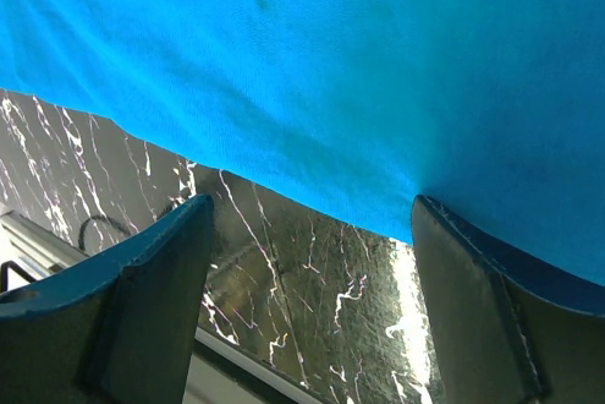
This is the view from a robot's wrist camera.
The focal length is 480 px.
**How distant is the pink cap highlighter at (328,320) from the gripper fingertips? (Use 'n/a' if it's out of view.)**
n/a

